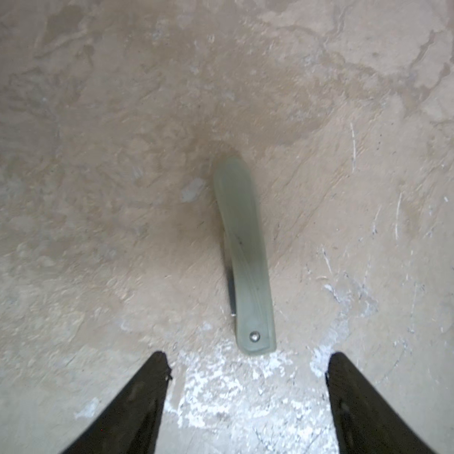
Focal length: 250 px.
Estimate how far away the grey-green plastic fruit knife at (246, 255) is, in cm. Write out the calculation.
True size ≈ 2.0 cm
Opposite edges: (230, 258), (265, 252)
Size in pixels = √((265 − 230)² + (258 − 252)²) = 36 px
Distance from the camera = focal length × true size ÷ size in pixels = 250 × 2.0 ÷ 36 = 13.9 cm
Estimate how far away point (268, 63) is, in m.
0.143
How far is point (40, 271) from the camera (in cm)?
12.6
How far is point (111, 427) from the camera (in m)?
0.062
